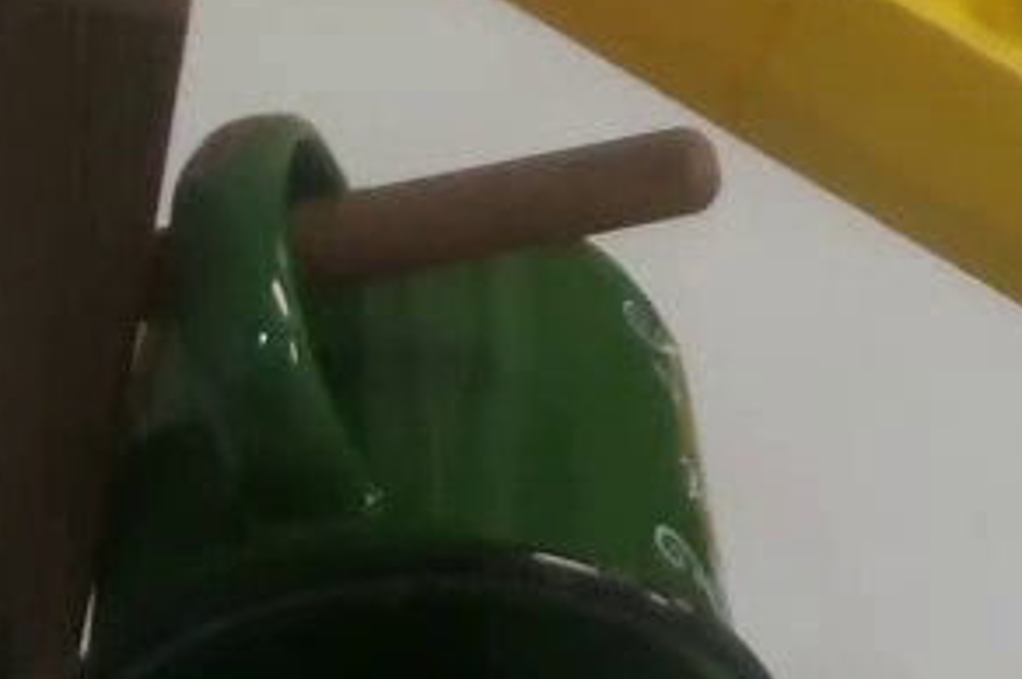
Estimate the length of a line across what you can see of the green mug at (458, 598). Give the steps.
True span ≈ 7.8 cm
Edge pixels: (109, 515), (763, 672)
Span in pixels = √((763 − 109)² + (672 − 515)²) = 673 px
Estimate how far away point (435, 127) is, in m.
0.657
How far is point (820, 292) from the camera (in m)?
0.672
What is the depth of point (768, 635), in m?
0.586
